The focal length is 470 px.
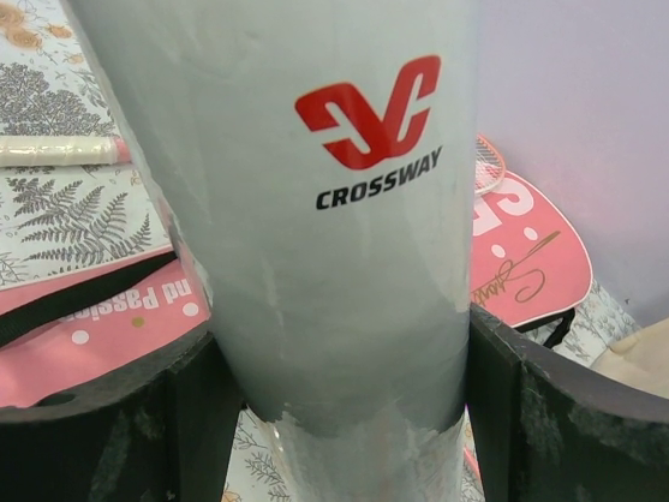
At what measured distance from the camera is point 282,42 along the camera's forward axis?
0.064 metres

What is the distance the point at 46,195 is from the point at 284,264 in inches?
15.63

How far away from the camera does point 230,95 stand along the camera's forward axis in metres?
0.068

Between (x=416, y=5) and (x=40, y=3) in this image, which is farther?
(x=40, y=3)

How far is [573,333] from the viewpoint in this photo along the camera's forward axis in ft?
1.808

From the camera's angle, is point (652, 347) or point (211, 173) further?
point (652, 347)

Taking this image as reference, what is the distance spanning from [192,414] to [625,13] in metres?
0.617

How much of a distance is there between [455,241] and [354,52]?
4.5cm

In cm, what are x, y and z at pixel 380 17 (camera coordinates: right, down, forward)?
(0.6, -3.2, 6.5)

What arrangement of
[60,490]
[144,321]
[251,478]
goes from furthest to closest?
[144,321] → [251,478] → [60,490]

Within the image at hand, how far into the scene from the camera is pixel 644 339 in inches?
19.93

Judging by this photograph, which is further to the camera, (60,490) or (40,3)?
(40,3)

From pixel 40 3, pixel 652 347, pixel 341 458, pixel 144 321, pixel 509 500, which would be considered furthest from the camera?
pixel 40 3

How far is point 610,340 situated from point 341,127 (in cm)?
62.1

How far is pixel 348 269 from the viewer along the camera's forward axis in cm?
8.5

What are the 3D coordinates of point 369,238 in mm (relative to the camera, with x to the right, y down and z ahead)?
(6, -2, 83)

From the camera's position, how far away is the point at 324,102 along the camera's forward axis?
0.069 metres

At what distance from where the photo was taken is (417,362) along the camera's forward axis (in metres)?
0.103

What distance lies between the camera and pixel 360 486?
0.406ft

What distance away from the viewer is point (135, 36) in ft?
0.216

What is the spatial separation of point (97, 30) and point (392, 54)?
4.2 cm

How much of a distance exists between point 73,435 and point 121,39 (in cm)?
5.3

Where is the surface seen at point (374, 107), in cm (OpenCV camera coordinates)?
(0.6, -2.2, 7.2)
